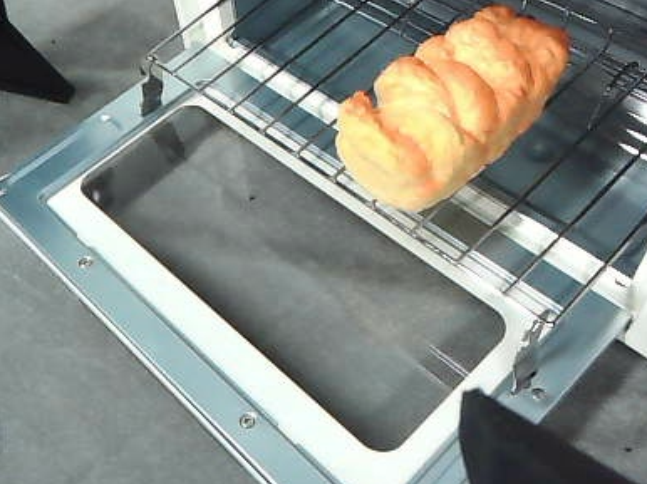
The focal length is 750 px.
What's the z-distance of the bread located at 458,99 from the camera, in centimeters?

30.6 centimeters

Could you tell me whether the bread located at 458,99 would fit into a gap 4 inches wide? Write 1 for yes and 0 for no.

1

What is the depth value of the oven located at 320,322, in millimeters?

391 millimeters

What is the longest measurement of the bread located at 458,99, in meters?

0.105 meters

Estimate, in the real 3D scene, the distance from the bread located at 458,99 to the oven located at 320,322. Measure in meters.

0.139 meters

